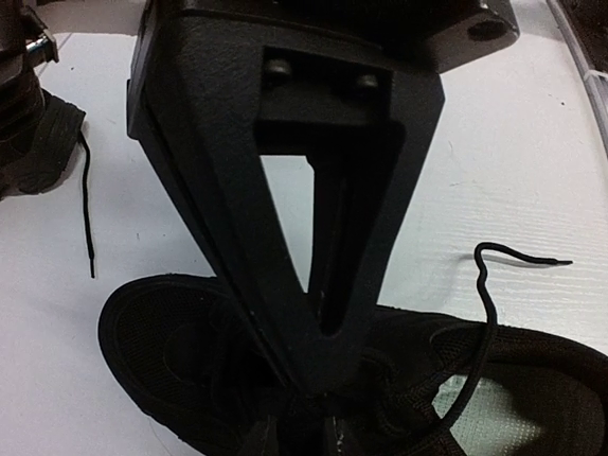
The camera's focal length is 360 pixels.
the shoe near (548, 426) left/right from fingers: Right: 111mm
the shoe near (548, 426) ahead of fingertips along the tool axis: 16mm
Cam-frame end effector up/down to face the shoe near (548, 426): Down
